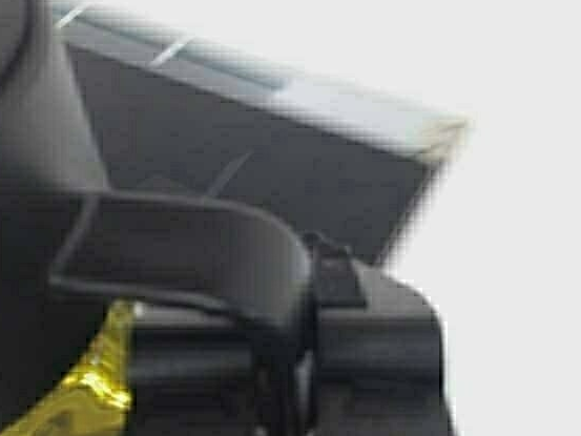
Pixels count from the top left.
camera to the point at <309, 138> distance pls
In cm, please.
68.1
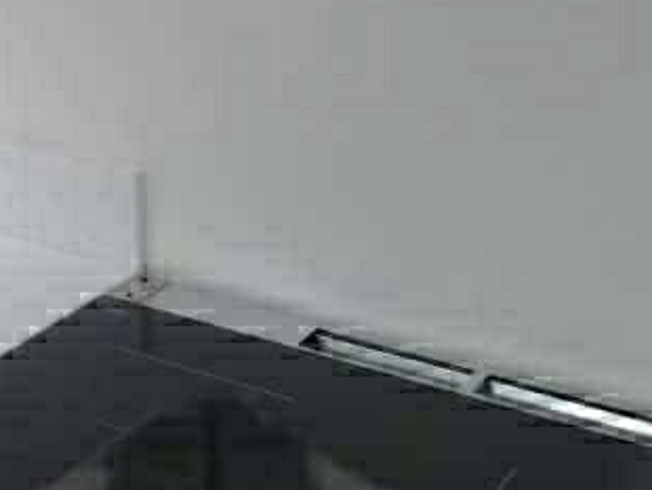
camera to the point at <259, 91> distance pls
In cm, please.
103.5
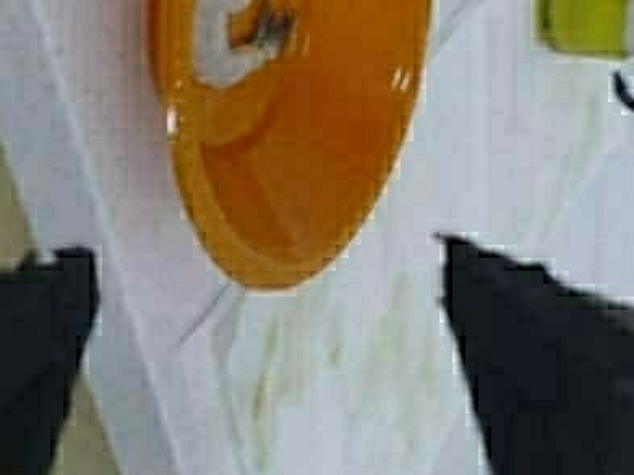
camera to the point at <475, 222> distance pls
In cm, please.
63.5
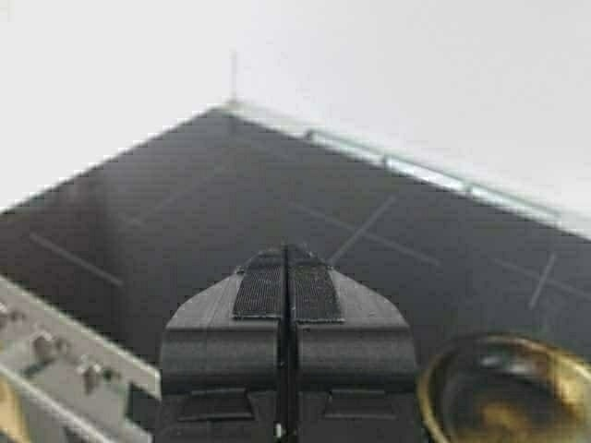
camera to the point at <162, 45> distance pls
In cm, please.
109.3
